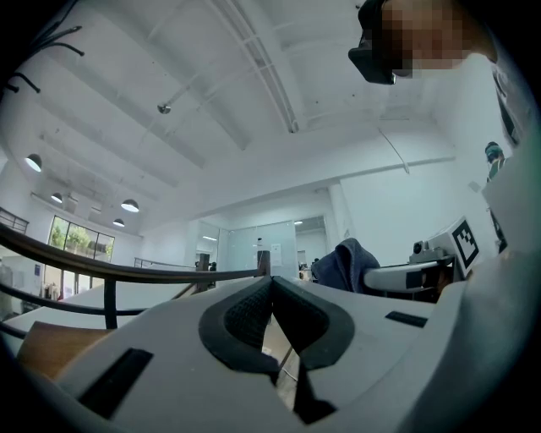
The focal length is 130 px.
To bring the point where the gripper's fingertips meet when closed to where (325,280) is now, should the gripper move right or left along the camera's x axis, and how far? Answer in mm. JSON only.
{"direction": "right", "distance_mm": 63}

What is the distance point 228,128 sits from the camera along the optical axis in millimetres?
2566

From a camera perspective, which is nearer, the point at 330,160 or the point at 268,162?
the point at 330,160

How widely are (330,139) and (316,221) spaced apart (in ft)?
9.292

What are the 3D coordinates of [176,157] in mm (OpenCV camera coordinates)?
(-2831, -1751, 3083)

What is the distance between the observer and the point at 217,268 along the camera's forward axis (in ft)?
14.192

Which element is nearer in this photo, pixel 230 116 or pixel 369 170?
pixel 369 170

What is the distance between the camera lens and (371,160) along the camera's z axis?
5.784 feet

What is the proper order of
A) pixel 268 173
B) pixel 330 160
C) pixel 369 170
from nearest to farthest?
pixel 369 170, pixel 330 160, pixel 268 173

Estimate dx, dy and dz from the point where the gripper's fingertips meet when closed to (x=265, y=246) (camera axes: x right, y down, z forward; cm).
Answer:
(-24.4, 104.2, 445.0)

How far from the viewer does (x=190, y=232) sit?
11.765ft

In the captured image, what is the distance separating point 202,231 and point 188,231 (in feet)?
2.432

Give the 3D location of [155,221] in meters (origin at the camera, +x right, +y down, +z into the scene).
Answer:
(-4.769, 0.227, 4.165)

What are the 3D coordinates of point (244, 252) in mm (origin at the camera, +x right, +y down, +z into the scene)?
(-1018, 1371, 4696)

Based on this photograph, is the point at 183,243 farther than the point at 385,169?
Yes

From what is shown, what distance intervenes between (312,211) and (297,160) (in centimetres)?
224.7

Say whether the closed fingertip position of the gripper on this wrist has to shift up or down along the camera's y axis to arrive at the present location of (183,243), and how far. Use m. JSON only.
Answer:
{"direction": "down", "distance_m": 0.783}

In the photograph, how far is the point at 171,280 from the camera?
63.8 cm

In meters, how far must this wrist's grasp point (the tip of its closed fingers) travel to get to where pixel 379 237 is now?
2.135

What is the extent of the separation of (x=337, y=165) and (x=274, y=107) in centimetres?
179.9

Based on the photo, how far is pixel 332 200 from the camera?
372.3 cm

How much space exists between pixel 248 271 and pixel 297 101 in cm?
303.1

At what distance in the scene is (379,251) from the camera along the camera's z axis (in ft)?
4.858

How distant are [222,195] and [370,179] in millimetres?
2998

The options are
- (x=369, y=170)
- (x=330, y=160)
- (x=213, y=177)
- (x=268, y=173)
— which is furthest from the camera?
(x=213, y=177)

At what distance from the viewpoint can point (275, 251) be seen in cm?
436.1

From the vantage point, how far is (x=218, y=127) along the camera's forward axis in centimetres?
254.1
